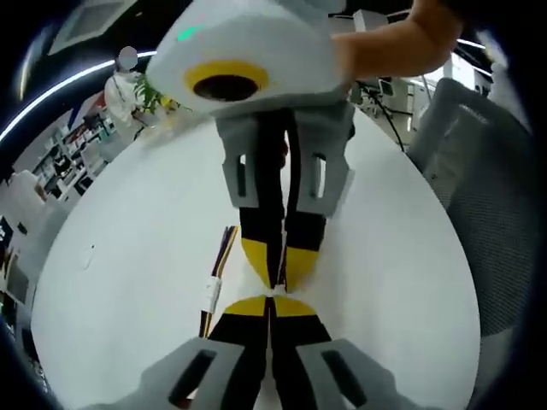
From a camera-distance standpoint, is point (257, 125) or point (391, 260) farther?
point (391, 260)

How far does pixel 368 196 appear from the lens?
7.50 inches

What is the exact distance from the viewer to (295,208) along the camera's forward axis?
10.2 centimetres

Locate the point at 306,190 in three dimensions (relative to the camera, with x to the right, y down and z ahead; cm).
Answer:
(1.8, -1.2, 9.6)

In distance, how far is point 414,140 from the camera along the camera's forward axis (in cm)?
22.0

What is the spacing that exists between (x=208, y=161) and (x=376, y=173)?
0.955 feet

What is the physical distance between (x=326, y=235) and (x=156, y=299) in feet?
0.621

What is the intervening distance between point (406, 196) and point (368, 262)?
11.0 centimetres

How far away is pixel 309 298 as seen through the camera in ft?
0.428

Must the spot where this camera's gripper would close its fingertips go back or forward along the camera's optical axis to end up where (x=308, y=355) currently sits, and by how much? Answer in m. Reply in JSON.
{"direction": "back", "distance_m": 0.075}

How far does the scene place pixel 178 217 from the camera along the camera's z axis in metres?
0.227

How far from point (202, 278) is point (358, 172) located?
228 millimetres

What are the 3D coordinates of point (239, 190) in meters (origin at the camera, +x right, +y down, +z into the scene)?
(-0.021, -0.014, 0.115)

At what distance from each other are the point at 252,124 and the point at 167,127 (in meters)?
0.628

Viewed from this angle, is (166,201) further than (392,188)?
Yes

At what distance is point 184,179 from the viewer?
0.966 feet

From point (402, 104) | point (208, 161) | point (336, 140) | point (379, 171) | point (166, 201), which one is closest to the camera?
point (336, 140)

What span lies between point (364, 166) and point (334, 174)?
0.182m

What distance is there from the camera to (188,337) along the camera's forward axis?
0.384ft

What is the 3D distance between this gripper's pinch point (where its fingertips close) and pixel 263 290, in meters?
0.024

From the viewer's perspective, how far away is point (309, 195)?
3.78 inches

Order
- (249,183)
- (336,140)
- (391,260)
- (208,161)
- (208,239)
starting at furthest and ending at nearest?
(208,161) → (208,239) → (391,260) → (249,183) → (336,140)

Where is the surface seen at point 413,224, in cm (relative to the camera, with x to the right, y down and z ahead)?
(15.3, 1.4, 15.2)

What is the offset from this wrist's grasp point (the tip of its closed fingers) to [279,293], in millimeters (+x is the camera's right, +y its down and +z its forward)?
(9, 16, 13)

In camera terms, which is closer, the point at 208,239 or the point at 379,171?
the point at 208,239

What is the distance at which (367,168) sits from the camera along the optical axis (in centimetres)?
22.6

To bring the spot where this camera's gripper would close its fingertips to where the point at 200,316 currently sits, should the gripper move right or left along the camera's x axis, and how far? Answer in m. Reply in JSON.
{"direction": "left", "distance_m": 0.061}
